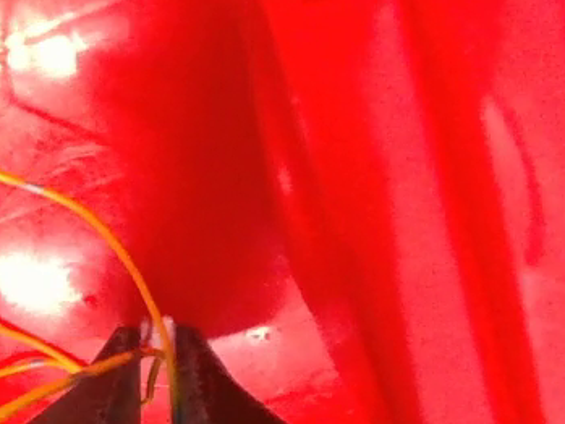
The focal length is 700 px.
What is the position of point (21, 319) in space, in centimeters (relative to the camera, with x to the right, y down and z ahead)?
(-5.9, 2.4, 14.9)

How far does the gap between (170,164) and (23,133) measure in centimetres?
3.0

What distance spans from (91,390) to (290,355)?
0.07 metres

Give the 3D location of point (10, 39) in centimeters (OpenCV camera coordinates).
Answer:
(-5.2, -3.3, 12.8)

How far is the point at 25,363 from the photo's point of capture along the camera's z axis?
153 mm

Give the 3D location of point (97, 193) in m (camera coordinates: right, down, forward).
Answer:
(-0.039, -0.004, 0.142)

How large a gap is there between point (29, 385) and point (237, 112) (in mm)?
80

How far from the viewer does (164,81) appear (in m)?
0.14

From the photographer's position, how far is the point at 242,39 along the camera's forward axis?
0.441 ft

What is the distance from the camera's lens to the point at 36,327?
0.15 metres

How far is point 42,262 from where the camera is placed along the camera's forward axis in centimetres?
14.5

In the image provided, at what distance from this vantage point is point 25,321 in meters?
0.15

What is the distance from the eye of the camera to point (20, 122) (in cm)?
13.4

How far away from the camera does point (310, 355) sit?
16.1 cm

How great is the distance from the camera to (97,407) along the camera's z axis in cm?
9.4

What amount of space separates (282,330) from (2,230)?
66 millimetres
